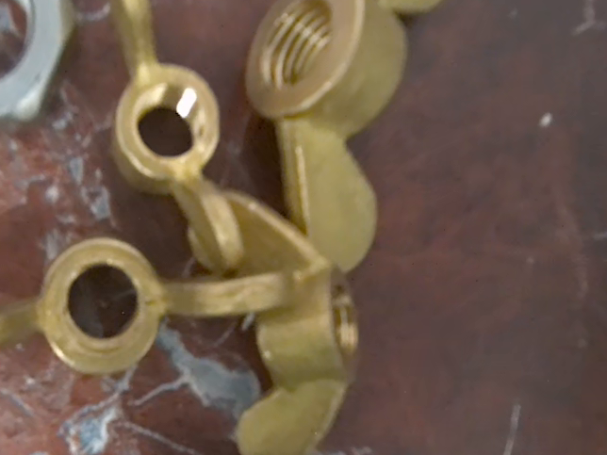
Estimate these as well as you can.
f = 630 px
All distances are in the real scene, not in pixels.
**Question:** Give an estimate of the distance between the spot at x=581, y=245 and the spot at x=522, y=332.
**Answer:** about 0.6 inches

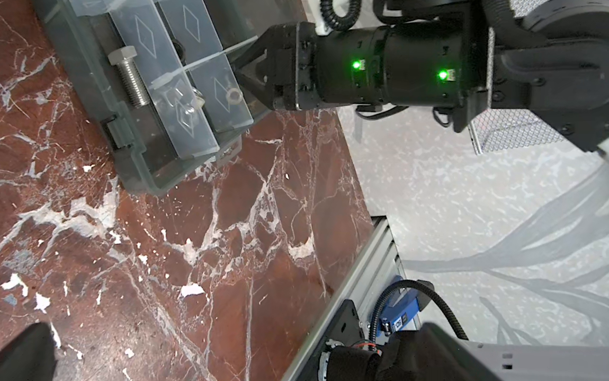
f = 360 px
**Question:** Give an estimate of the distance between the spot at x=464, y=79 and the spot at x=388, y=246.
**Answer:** about 20.6 inches

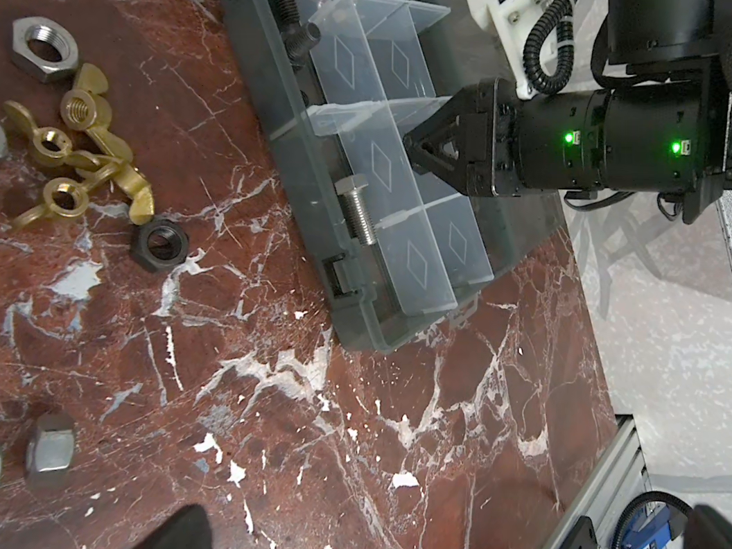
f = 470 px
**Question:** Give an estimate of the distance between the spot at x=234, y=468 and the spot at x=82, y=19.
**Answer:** about 9.4 inches

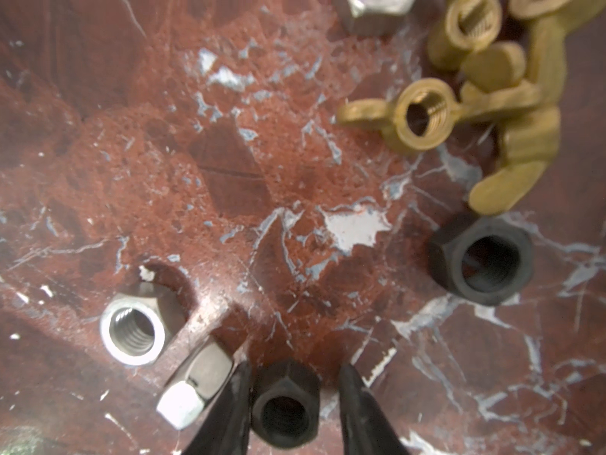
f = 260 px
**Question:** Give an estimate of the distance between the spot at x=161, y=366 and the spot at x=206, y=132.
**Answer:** about 3.4 inches

